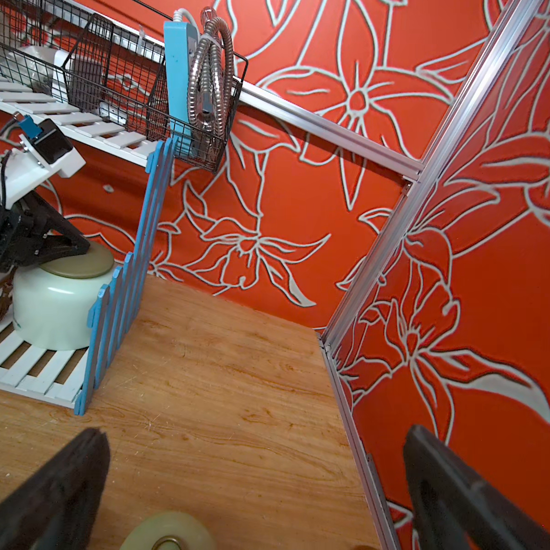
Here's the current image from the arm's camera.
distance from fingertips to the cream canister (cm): 38
